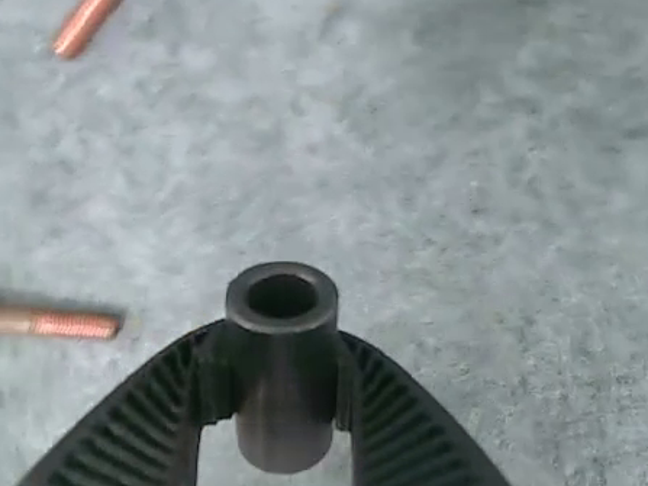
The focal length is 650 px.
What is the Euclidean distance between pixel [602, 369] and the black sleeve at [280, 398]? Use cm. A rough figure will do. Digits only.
16
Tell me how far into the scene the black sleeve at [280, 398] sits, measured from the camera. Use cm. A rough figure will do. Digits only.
12
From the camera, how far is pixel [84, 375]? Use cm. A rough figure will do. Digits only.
25
